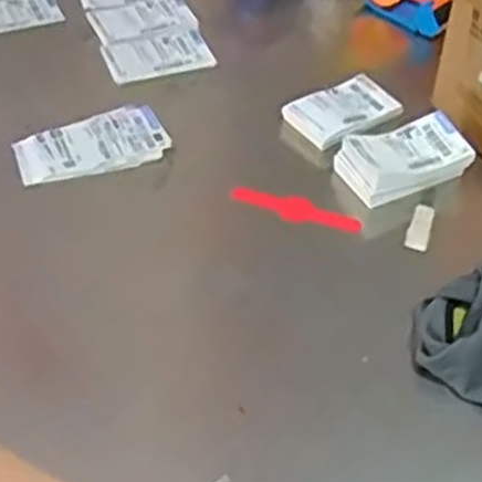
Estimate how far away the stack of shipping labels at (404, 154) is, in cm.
94.0
